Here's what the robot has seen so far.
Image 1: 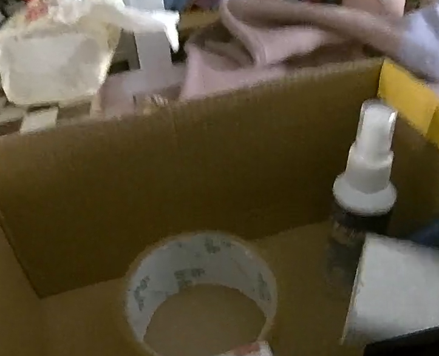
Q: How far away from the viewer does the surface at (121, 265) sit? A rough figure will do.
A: approx. 271 mm
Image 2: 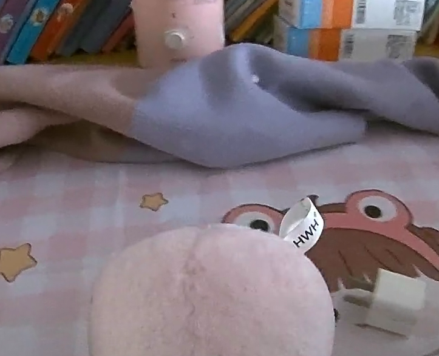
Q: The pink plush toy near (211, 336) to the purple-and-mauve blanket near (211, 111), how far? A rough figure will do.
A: approx. 250 mm
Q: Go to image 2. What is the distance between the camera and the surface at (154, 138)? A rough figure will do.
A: approx. 332 mm
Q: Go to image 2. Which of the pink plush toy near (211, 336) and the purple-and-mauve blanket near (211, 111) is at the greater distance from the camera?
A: the purple-and-mauve blanket
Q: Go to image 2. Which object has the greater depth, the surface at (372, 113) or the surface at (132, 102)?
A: the surface at (372, 113)
